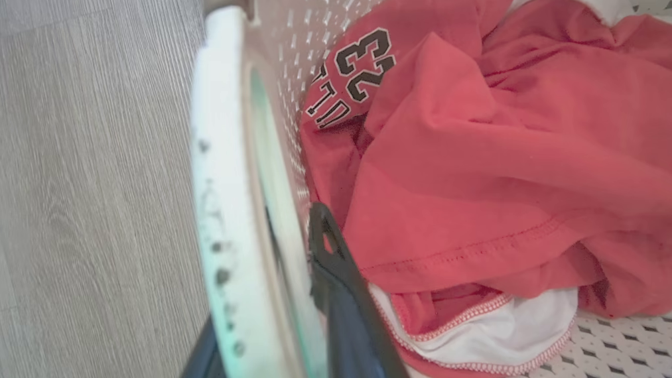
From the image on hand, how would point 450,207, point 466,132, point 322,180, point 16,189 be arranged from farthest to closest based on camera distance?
point 16,189 > point 322,180 > point 450,207 > point 466,132

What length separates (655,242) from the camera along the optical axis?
0.544ft

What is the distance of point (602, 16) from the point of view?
0.586 feet

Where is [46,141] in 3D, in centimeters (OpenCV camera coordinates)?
(-33.6, -5.4, 33.5)

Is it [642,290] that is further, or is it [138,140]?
[138,140]

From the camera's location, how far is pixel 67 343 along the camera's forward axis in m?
0.335

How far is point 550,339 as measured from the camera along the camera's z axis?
176mm

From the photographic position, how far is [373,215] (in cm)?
15.4

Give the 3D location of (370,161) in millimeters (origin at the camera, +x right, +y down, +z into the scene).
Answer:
(16, -13, 152)

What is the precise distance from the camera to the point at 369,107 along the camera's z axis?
0.592 feet

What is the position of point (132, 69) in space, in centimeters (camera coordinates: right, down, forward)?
(-24.2, -14.2, 35.2)

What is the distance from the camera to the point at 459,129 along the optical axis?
0.130 metres

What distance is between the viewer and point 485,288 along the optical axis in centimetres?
17.1

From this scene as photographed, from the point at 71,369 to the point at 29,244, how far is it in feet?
0.488

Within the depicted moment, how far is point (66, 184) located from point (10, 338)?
0.609 ft

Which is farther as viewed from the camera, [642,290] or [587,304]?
[587,304]

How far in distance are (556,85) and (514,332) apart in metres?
0.125

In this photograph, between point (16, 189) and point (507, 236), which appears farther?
point (16, 189)

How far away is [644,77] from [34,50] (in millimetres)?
556

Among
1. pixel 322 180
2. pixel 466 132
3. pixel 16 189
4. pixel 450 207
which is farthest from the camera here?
pixel 16 189

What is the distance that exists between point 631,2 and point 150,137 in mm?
429

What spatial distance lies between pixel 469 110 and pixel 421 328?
107mm

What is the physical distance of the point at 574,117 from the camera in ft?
0.526
